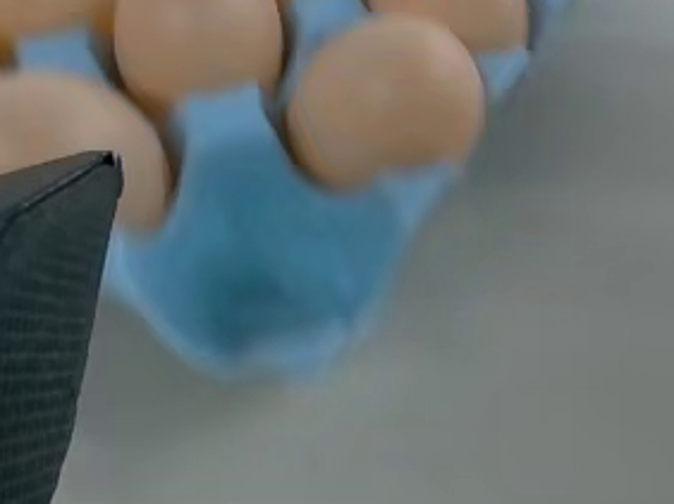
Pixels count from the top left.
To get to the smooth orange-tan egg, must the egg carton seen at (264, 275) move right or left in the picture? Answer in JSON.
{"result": "right"}
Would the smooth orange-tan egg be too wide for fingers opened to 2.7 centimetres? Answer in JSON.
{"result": true}
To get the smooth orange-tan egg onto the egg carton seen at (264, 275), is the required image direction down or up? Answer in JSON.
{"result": "down"}
